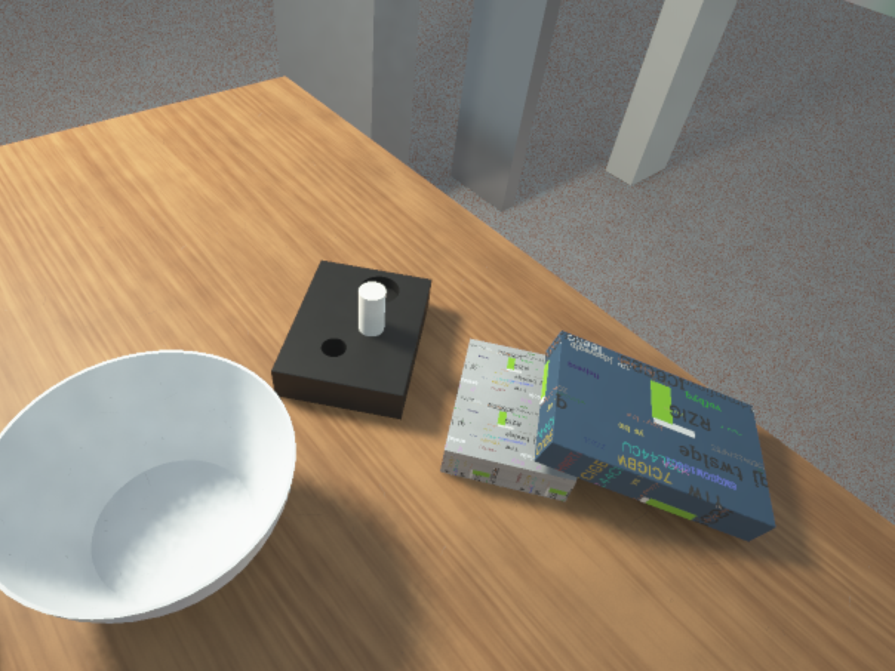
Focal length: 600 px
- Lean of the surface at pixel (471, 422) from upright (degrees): 90 degrees
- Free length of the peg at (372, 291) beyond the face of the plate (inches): 1.5 inches
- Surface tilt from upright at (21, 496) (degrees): 21 degrees
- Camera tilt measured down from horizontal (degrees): 46 degrees
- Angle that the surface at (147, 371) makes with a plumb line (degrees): 14 degrees
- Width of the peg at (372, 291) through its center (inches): 0.8 inches
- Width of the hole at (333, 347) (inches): 0.8 inches
